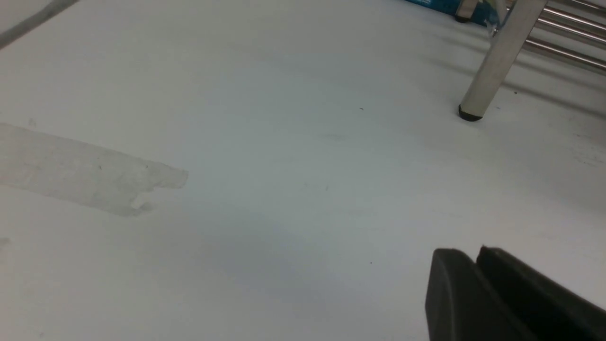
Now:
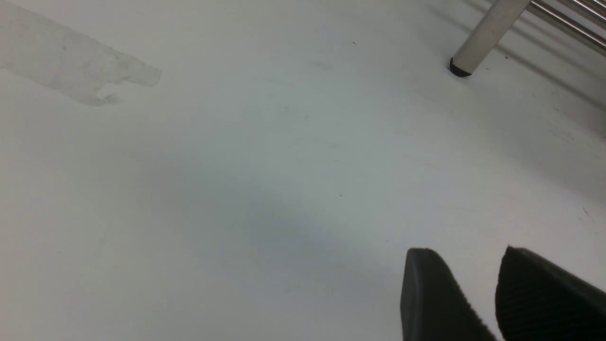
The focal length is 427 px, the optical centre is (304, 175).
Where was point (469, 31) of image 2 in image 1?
[473, 74]
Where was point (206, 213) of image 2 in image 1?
[243, 303]
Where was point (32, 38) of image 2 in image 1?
[71, 163]
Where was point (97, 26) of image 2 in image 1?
[126, 141]
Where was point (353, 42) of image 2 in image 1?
[361, 109]
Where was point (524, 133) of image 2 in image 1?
[548, 166]
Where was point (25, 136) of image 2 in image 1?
[73, 256]
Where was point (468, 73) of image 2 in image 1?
[479, 116]
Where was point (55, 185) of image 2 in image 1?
[103, 299]
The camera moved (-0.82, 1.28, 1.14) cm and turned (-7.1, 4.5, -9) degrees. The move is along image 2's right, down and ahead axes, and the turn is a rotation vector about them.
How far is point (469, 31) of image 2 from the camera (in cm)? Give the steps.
Match in image 1: (473, 74)
Lens distortion: small
Without the rotation = (473, 74) rotated by (7.1, -4.5, 9) degrees = (458, 46)
Parallax in y = 46 - 31 = 15 px
Pixels from centre = 46 - 175 = -129 px
Depth = (focal length * move down - pixels from centre * move ahead) / parallax = (427 * 1.28 - (-129) * 1.14) / 15 = (546.56 - (-147.06)) / 15 = 693.62 / 15 = 46.2 cm
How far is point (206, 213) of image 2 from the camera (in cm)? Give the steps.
Match in image 1: (243, 303)
Lens distortion: small
Without the rotation = (243, 303) rotated by (7.1, -4.5, 9) degrees = (196, 235)
Parallax in y = 235 - 213 = 22 px
Pixels from centre = 235 - 175 = 60 px
Depth = (focal length * move down - pixels from centre * move ahead) / parallax = (427 * 1.28 - 60 * 1.14) / 22 = (546.56 - 68.4) / 22 = 478.16 / 22 = 21.7 cm
